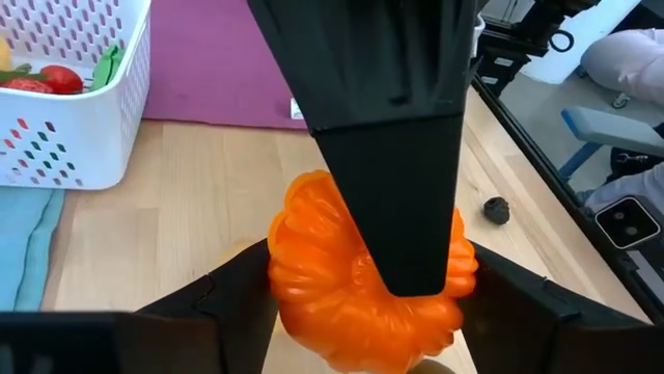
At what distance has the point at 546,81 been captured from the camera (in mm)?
3060

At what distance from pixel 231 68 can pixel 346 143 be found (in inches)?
12.73

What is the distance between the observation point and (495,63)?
67.1 cm

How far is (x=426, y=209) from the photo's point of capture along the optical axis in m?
0.063

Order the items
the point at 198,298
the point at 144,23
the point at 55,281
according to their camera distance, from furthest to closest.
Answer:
1. the point at 144,23
2. the point at 55,281
3. the point at 198,298

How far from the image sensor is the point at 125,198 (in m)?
0.224

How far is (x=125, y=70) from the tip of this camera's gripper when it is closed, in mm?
166

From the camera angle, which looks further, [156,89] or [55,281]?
[156,89]

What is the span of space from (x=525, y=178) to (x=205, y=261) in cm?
36.5

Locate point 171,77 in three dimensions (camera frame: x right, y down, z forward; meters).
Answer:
(-0.149, -0.103, 0.305)

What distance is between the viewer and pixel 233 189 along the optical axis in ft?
0.843

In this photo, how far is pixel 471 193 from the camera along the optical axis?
0.347 meters

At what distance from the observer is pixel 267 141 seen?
300 millimetres

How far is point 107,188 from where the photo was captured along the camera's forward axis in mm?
225

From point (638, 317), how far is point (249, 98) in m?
0.422

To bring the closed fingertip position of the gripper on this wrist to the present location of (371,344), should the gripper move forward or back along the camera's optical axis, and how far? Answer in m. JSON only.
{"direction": "back", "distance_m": 0.029}

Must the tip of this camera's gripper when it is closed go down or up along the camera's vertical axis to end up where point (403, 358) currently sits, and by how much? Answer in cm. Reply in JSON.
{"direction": "down", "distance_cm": 2.2}

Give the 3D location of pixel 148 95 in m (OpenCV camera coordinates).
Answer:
(-0.158, -0.081, 0.283)

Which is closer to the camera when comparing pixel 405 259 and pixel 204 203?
pixel 405 259

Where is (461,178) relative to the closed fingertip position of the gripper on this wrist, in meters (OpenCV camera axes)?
(0.124, -0.032, 0.248)

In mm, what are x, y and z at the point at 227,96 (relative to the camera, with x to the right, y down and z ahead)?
(-101, -88, 314)

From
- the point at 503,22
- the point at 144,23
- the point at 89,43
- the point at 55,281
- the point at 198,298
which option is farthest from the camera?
the point at 503,22

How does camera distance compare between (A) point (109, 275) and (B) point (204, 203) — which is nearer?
(A) point (109, 275)

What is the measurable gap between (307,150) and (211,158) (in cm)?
8.5

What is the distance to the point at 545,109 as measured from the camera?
2649mm

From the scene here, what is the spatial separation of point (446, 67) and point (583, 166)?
1069 millimetres
